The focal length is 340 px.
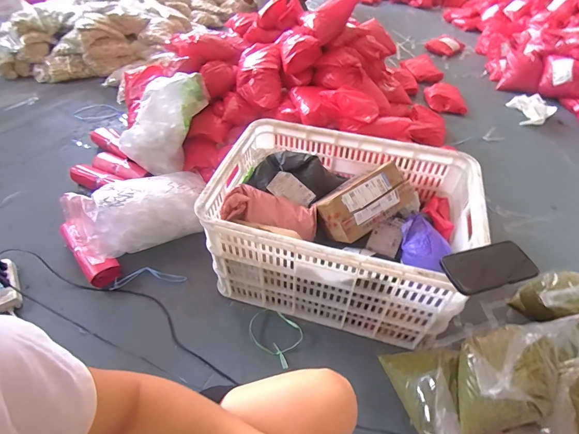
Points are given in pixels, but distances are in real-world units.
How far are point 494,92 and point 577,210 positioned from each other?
86.5 centimetres

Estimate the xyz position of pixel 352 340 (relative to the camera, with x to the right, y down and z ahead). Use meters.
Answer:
(0.160, 0.315, 0.859)

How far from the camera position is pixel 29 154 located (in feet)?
3.89

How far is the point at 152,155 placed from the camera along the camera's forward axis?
1.12 metres

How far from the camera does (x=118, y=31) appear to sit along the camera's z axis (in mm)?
1518

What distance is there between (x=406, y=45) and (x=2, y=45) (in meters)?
2.11

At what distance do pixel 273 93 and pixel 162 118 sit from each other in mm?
373

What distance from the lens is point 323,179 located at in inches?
35.53

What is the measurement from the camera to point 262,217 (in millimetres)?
865

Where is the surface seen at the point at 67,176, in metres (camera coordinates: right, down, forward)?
(-0.760, -0.139, 1.157)

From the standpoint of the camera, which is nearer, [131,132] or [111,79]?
[131,132]

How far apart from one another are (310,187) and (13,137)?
115.5 cm

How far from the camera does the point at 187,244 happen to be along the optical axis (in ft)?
3.30

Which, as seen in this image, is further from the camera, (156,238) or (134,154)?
(134,154)

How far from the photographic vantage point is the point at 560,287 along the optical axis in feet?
2.75

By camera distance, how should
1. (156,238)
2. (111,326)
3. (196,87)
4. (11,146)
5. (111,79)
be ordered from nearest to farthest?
(111,326) < (156,238) < (196,87) < (11,146) < (111,79)

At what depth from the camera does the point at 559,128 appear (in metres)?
1.53

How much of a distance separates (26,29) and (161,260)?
4.009ft

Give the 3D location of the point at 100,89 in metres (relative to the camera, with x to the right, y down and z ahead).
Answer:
(-0.850, -0.574, 1.517)

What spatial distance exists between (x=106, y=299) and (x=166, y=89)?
2.076 ft

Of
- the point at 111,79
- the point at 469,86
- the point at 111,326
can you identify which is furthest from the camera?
the point at 469,86

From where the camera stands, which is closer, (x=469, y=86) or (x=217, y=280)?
(x=217, y=280)

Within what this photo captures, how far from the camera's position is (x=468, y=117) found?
1.57 m
